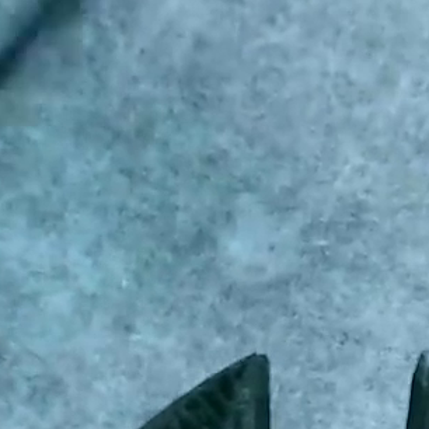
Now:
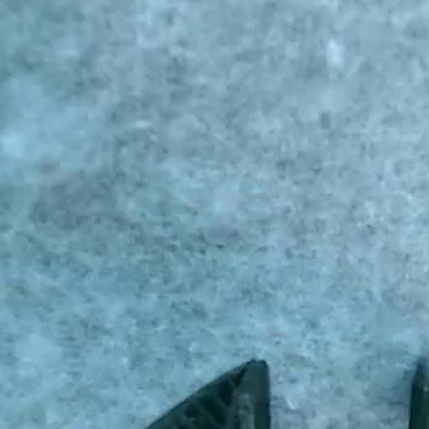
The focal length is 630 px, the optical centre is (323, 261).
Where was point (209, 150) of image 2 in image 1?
[366, 269]
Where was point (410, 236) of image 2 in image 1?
out of view
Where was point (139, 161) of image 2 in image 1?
[312, 268]
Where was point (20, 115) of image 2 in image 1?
[233, 219]
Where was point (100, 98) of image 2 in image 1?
[295, 218]
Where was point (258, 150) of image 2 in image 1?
[403, 276]
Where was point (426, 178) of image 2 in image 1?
out of view
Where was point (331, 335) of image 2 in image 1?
hidden
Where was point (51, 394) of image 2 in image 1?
out of view
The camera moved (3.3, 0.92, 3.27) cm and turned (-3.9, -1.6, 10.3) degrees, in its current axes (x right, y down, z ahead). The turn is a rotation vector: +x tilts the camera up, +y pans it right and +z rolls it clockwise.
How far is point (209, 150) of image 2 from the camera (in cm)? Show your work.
Match in image 1: (366, 269)
Lens distortion: small
With the camera's turn undone = (366, 269) rotated by (3.9, 1.6, -10.3) degrees = (381, 217)
Parallax in x = 381 - 209 = 172 px
Pixels from centre = 381 - 323 = 58 px
Depth = (focal length * move right - pixels from centre * move ahead) / parallax = (630 * 3.3 - 58 * 3.27) / 172 = (2079 - 189.66) / 172 = 1889.34 / 172 = 11.0 cm
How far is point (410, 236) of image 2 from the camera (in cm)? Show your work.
Match in image 1: out of view, so can't triangulate
Depth by eye ≈ 11.5 cm
